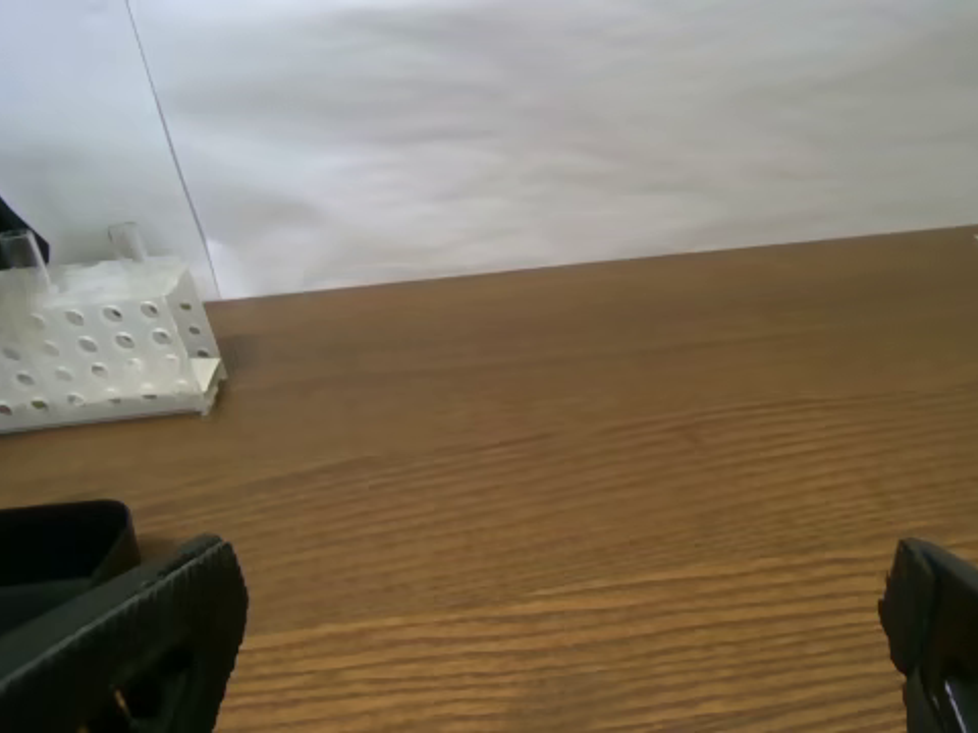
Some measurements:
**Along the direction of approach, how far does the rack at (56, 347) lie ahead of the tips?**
293 mm in the pointing direction.

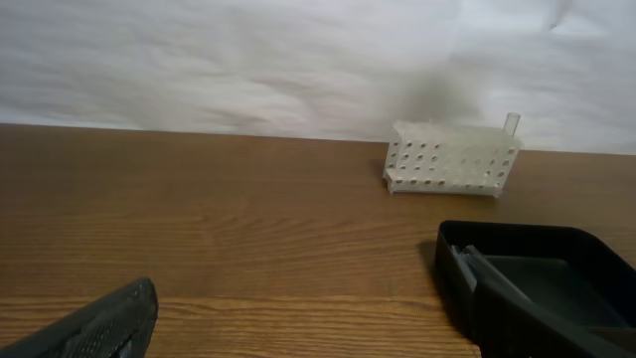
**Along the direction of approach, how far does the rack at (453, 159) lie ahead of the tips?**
373 mm in the pointing direction.

